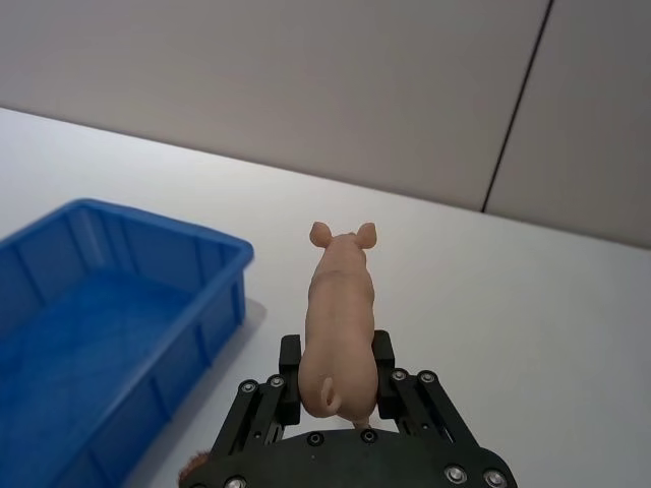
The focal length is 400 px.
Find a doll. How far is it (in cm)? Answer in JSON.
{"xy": [339, 315], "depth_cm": 16.0}
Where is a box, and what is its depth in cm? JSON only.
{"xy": [122, 218], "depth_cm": 33.9}
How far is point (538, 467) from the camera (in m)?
0.255
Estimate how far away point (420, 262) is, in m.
0.421
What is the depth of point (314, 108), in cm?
52.3
